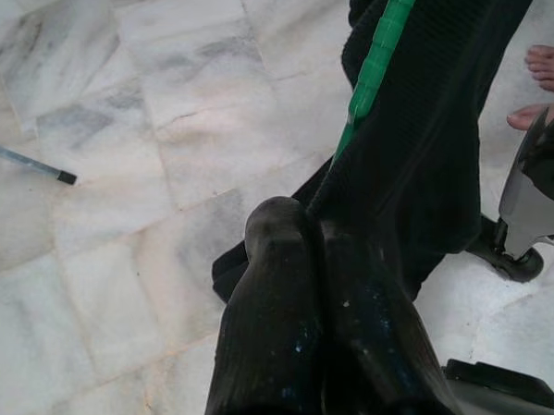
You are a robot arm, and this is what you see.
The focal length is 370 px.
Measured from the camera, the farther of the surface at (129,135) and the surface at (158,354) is the surface at (129,135).
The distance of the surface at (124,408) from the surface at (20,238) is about 42.9 cm.
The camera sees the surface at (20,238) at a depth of 80.8 cm.
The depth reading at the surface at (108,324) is 73.1 cm.
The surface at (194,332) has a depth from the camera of 70.4 cm.
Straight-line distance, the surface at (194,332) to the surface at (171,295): 8.5 cm.
